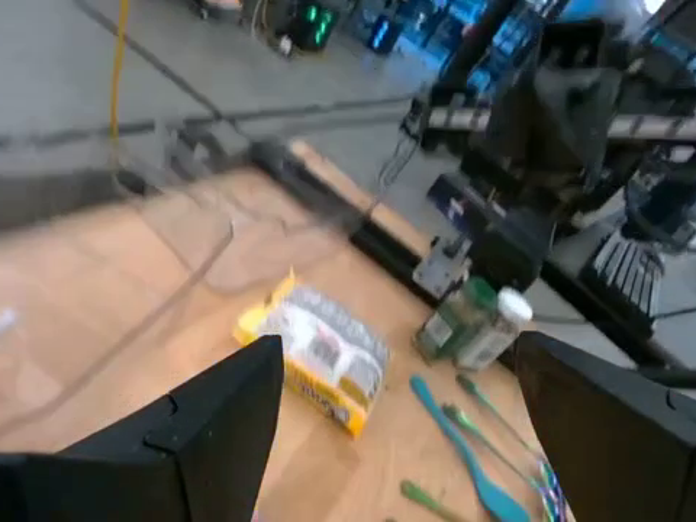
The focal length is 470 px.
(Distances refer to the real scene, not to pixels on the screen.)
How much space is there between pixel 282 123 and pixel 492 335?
2815mm

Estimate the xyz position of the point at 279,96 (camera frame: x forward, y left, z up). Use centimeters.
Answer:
(345.4, 50.3, 120.4)

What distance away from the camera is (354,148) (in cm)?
343.0

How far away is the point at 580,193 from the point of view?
0.388 meters

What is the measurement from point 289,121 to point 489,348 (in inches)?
115.20

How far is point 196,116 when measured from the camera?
8.507ft

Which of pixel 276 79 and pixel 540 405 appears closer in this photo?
pixel 540 405

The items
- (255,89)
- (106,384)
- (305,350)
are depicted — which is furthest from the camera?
(255,89)

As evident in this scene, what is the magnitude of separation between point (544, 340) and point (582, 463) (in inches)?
1.00

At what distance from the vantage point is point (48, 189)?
0.407m

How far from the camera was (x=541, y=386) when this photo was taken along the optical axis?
3.71 inches

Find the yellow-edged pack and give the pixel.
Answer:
(318, 357)

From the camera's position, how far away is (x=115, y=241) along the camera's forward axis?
44.3cm

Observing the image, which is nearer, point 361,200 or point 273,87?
point 361,200

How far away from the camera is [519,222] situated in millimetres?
596

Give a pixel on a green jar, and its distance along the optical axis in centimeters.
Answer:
(470, 322), 50.8 centimeters

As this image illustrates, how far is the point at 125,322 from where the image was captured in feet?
1.259

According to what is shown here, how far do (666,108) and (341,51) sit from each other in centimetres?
561.6

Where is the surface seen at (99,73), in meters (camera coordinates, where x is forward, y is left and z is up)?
(2.426, 1.278, 0.966)
